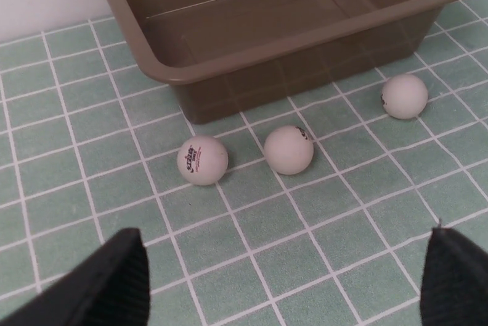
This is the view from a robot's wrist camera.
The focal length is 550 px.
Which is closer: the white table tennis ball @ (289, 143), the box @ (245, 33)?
the white table tennis ball
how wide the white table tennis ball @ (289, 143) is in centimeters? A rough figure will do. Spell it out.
four centimetres
